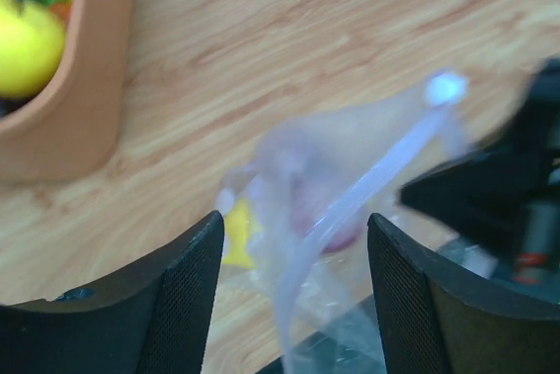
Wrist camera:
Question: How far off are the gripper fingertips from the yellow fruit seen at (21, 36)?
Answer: 27.6 cm in a straight line.

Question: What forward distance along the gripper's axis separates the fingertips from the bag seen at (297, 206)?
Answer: Something like 17.7 cm.

